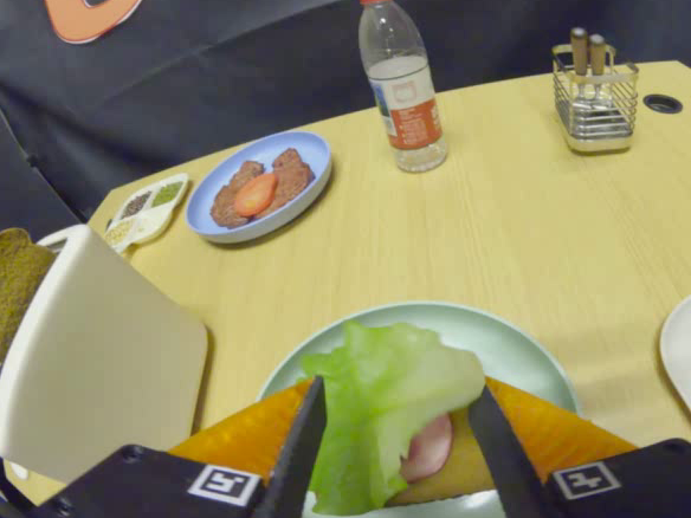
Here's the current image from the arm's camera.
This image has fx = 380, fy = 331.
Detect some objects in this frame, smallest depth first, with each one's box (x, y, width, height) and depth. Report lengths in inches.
bread slice: [170, 378, 465, 128], 3.5 in
pink sausage slice: [400, 414, 53, 70], 6.9 in
metal wire basket: [551, 44, 87, 109], 14.3 in
cooked meat patty: [211, 161, 54, 67], 17.6 in
cooked meat patty: [258, 148, 57, 70], 18.2 in
white divided dish: [104, 173, 85, 78], 19.2 in
blue plate: [185, 130, 146, 114], 19.7 in

